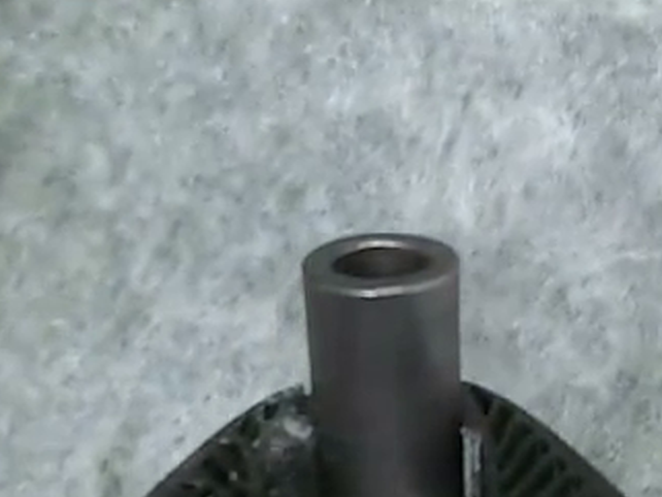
How far does the camera sit from the spot at (199,29)?
Options: 6.7 cm | 9.6 cm | 13.7 cm

13.7 cm

Distance, the spot at (500,363) to the spot at (547,147)?
Options: 5.6 cm | 3.7 cm

3.7 cm

Which is nearer to the camera, would you say: the spot at (500,363) or the spot at (316,281)?
Options: the spot at (316,281) | the spot at (500,363)

the spot at (316,281)

Compute the norm of the vector from the spot at (316,281) to the spot at (205,409).
Options: 3.6 cm | 0.8 cm | 7.6 cm | 1.7 cm

3.6 cm

